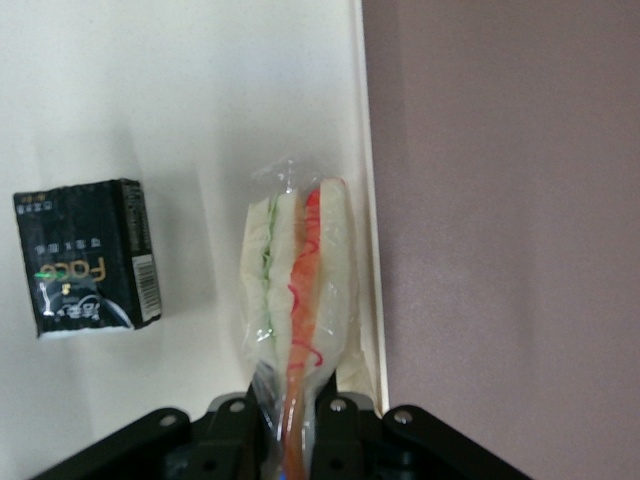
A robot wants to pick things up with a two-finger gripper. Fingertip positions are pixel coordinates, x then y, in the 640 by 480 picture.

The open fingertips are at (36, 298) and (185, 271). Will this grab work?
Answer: Yes

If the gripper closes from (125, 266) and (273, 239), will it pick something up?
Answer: No

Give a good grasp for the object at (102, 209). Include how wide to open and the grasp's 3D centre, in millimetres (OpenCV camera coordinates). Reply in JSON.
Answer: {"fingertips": [[96, 172], [128, 340]], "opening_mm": 88, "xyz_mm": [-109, 9, 197]}

